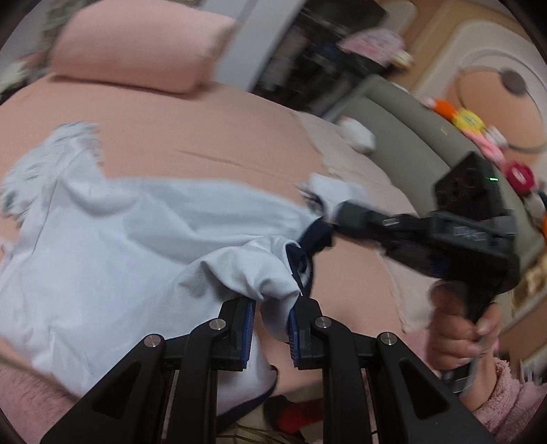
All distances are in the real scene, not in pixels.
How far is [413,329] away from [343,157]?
0.81 meters

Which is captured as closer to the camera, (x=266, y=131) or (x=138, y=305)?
(x=138, y=305)

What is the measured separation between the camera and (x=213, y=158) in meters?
0.53

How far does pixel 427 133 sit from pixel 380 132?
0.32 metres

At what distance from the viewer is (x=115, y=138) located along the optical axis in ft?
1.33

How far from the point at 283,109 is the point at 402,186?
2.725 feet

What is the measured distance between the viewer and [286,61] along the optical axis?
1.73 m

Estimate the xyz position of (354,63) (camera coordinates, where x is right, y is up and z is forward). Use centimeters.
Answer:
(86.5, 169.5, 172.6)

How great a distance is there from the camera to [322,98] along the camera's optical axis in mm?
2112

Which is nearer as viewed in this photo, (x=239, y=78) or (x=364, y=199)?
(x=364, y=199)

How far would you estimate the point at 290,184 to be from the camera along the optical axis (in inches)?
24.25

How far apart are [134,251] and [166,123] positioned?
0.50 m

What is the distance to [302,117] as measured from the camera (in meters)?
1.24

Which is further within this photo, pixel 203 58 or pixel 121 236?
pixel 203 58

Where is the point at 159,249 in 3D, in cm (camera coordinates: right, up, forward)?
(-13.0, -3.1, 22.0)

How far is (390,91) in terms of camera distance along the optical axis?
4.087 feet

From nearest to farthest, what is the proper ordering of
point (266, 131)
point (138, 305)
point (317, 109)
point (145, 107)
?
point (138, 305) → point (145, 107) → point (266, 131) → point (317, 109)

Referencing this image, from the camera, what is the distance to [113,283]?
0.577 feet

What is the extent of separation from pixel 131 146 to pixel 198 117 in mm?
307

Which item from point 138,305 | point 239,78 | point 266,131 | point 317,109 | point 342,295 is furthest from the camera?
point 317,109

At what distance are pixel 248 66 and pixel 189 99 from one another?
55.30 inches

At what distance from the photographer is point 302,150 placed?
33.10 inches

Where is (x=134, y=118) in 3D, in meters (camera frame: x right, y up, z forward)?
(-0.413, 0.313, 0.489)
